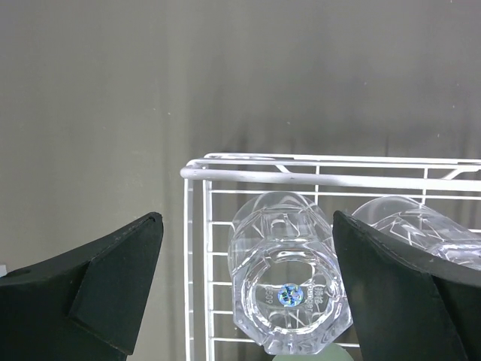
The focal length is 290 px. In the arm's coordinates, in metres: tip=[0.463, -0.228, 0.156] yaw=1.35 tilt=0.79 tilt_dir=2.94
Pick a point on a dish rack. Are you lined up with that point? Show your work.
Dish rack: at (248, 174)
Where the gripper would land if lowered straight down: (250, 190)
Offset right in the image ≈ 0.001 m
Offset up in the image ≈ 0.023 m
Image right, in the arm's axes = (cos(yaw), sin(yaw)) = (cos(1.35), sin(1.35)) = (0.219, 0.976)
Image up, in the arm's axes = (-sin(yaw), cos(yaw)) = (-0.976, 0.219)
Move = offset right * image right + offset up * image up = 0.001 * (0.219, 0.976) + 0.023 * (-0.976, 0.219) = (-0.022, 0.006) m
New position = tip + move = (0.463, -0.228) + (-0.022, 0.006) = (0.441, -0.222) m
Length of the move = sqrt((-0.022)^2 + 0.006^2) = 0.023 m
Lined up (within 0.02 m)? 0.023 >= 0.02, so no
